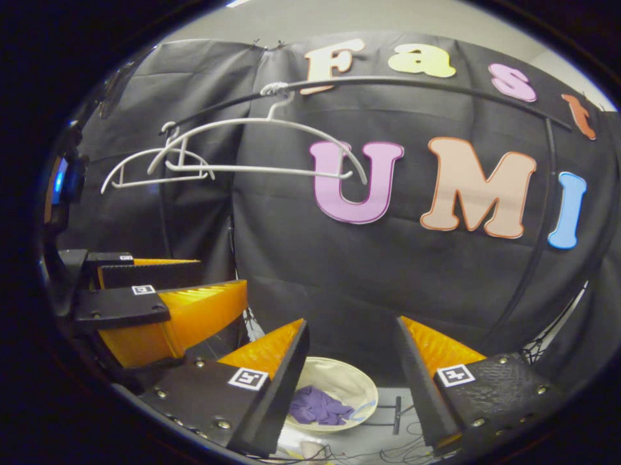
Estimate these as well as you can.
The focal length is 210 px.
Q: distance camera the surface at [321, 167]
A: The depth is 65cm.
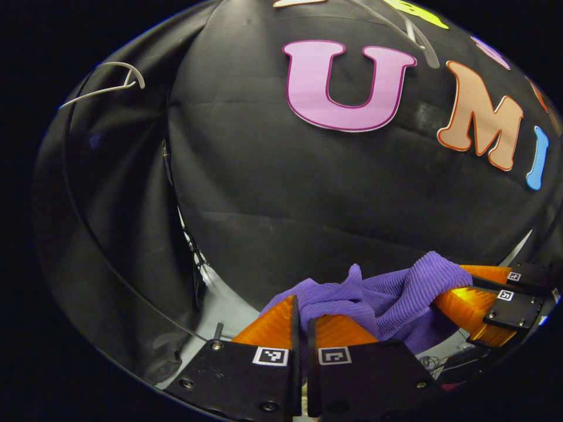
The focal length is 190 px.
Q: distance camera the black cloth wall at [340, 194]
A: The depth is 41cm.
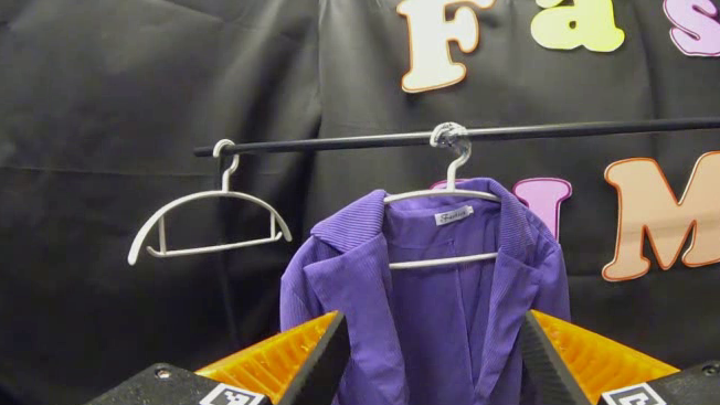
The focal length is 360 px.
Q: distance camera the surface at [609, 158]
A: The depth is 56cm.
